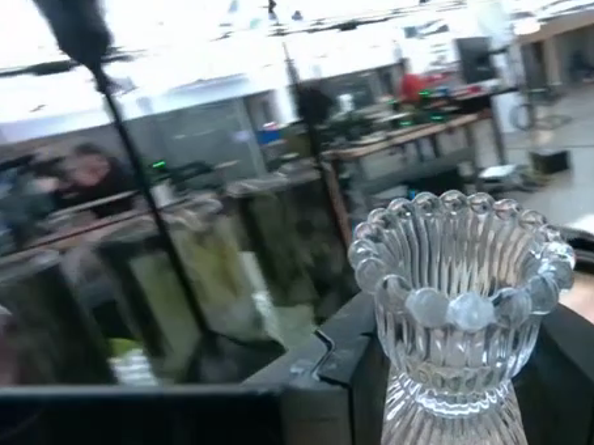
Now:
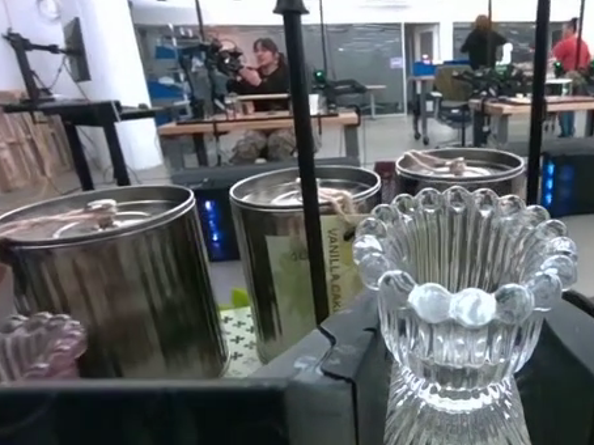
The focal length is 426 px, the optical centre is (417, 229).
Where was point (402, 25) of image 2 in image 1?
[235, 100]
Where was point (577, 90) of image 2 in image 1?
[417, 120]
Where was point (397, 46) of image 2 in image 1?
[236, 121]
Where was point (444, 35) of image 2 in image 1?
[281, 100]
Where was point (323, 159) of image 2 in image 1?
hidden
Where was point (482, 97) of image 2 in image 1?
[332, 147]
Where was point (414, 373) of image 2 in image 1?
moved
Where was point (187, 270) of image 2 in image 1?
[65, 309]
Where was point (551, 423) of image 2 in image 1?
on the gripper
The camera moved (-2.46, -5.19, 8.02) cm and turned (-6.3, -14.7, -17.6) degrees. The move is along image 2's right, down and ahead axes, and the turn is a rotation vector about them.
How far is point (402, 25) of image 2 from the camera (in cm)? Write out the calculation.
Match in image 1: (235, 100)
Lens distortion: small
Without the rotation = (235, 100) rotated by (6.3, 14.7, 17.6) degrees = (400, 24)
Disparity in x = 400 − 402 = -2 px, too small to triangulate
Estimated depth ≈ 420.6 cm
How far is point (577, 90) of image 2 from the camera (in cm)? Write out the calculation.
Match in image 1: (417, 120)
Lens distortion: small
Without the rotation = (417, 120) rotated by (6.3, 14.7, 17.6) degrees = (573, 86)
Disparity in x = 573 − 577 = -4 px, too small to triangulate
Estimated depth ≈ 327.6 cm
